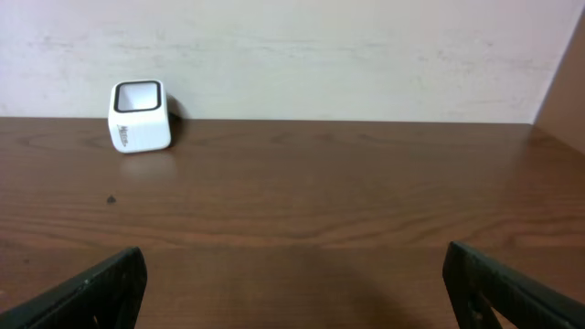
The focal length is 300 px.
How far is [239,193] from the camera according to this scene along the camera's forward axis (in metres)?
0.404

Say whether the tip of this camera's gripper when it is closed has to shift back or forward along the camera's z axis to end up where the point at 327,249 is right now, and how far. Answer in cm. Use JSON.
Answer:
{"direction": "forward", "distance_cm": 23.1}

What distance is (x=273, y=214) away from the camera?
1.213 feet

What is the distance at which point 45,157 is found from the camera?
46.6 cm

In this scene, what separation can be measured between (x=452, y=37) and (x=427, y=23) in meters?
0.054

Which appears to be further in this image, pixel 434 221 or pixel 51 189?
pixel 51 189

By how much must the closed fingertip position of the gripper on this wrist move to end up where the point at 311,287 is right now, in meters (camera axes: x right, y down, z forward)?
(0.021, 0.084, 0.189)

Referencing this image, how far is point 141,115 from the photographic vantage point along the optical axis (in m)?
0.454

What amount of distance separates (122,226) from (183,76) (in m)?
0.315

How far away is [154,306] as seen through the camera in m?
0.261

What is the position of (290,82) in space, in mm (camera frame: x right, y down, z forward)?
(1, -153, 563)

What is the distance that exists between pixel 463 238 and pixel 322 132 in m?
0.305

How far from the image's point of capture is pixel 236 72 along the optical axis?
0.551 meters

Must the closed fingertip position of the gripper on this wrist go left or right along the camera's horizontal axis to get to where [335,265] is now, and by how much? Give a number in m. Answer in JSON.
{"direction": "right", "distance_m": 0.047}

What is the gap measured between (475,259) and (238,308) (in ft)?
0.761

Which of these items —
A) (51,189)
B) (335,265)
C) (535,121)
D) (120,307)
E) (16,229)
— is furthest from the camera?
(535,121)

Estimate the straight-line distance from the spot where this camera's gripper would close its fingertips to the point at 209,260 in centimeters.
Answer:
23.7

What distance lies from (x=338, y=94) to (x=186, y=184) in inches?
12.99

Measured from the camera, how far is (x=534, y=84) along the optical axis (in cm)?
57.3

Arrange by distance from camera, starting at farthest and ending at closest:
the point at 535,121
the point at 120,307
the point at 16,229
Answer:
the point at 535,121, the point at 16,229, the point at 120,307

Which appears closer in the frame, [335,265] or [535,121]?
[335,265]

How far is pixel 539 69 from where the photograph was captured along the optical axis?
1.831 ft

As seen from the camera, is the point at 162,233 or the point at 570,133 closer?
the point at 162,233

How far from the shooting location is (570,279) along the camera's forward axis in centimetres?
29.8

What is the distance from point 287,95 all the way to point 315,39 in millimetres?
114

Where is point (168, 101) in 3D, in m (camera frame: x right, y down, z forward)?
(-0.238, -0.120, 0.580)

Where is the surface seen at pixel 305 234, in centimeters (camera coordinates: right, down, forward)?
(1.8, 8.2, 34.2)
